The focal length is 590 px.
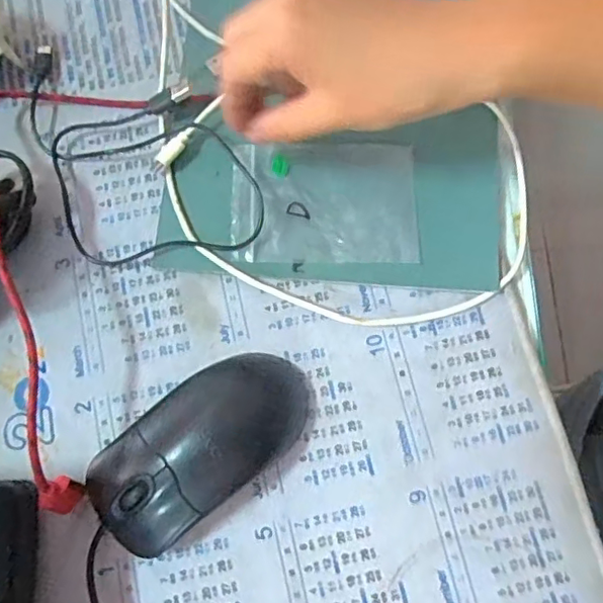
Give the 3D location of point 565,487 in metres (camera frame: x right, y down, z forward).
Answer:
(0.132, 0.093, 0.297)

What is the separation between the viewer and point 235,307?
319mm

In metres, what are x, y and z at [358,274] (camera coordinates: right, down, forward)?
(0.031, -0.014, 0.319)

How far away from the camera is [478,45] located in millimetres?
241

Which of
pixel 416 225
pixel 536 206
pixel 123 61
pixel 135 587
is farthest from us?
pixel 536 206

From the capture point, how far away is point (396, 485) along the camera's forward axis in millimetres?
296

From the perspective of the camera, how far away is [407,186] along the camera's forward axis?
1.083ft

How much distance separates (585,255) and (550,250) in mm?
75

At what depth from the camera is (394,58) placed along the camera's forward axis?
241 mm

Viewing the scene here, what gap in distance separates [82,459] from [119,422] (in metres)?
0.025

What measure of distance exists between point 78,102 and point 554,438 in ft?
1.055

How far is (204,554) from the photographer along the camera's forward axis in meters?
0.288

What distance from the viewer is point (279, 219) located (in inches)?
12.83

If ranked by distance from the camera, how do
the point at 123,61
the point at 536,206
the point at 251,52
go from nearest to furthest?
the point at 251,52 < the point at 123,61 < the point at 536,206

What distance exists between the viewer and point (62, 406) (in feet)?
1.000

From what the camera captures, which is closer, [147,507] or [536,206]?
[147,507]

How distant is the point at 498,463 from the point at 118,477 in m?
0.185

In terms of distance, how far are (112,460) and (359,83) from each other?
0.204m

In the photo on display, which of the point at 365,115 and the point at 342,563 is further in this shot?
the point at 342,563

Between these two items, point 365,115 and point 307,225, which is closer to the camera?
point 365,115

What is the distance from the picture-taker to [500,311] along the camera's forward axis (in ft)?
1.039

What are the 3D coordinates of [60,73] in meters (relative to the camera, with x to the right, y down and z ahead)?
(-0.144, -0.136, 0.354)

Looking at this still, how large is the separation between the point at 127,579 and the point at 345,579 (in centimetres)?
10.5
